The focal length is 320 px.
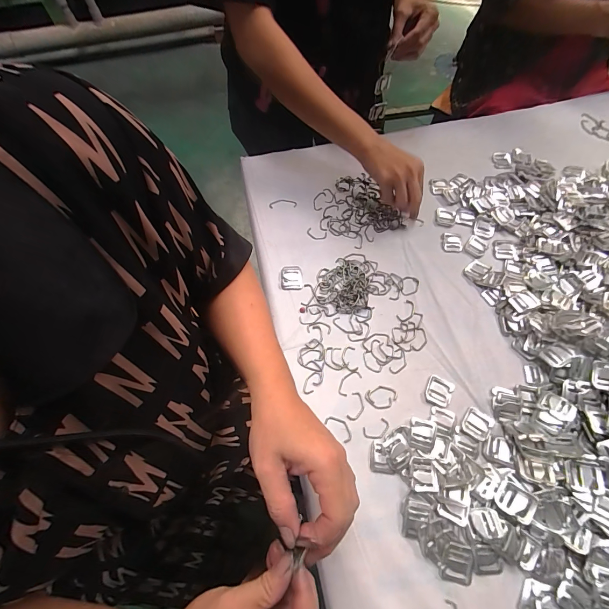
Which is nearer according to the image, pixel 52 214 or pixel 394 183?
pixel 52 214

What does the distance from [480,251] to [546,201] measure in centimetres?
15.3

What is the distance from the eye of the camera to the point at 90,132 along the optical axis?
176mm

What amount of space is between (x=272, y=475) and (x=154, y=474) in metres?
0.109

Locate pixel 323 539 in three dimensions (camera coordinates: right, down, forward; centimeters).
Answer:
(1.4, 16.7, 23.0)

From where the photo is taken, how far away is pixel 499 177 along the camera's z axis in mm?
579

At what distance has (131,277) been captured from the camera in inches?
8.31

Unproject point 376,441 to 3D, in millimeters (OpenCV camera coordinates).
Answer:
(85, 162, 385)

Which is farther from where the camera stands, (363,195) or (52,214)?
(363,195)

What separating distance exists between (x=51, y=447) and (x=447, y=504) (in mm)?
366

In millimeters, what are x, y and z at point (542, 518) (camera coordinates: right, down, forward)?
(246, 221, 336)

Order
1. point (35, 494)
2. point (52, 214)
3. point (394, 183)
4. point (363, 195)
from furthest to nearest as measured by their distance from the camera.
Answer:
point (363, 195)
point (394, 183)
point (35, 494)
point (52, 214)

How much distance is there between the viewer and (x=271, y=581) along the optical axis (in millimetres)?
239

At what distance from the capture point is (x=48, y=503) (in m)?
0.213

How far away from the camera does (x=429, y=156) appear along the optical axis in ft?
1.950

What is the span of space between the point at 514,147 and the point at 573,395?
474 millimetres

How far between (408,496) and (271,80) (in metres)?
0.580

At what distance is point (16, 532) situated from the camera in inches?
7.67

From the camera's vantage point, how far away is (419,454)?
0.374 m

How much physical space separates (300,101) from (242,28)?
11.3cm

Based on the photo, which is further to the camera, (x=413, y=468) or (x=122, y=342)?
(x=413, y=468)

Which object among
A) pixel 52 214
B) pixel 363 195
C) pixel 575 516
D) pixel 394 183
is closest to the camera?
pixel 52 214

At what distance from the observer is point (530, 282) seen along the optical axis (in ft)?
1.539
